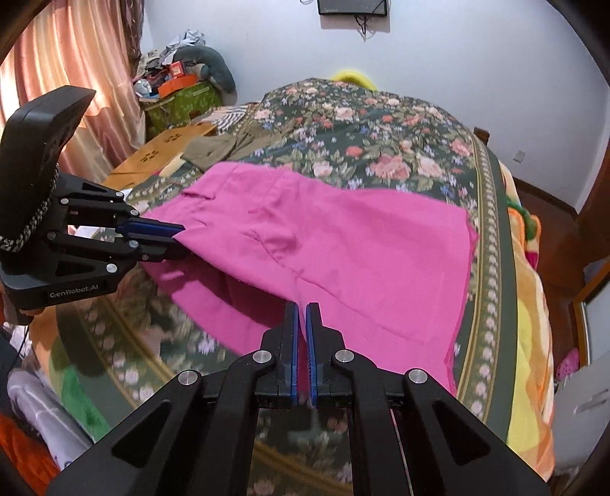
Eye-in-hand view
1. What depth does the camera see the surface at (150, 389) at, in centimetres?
11.1 centimetres
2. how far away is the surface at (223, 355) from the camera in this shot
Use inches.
5.7 inches
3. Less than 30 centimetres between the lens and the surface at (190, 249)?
yes
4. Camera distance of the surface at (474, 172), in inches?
12.6 inches
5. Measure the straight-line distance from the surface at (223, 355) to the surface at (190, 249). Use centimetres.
8.1 centimetres
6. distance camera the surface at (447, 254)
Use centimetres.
20.5 centimetres
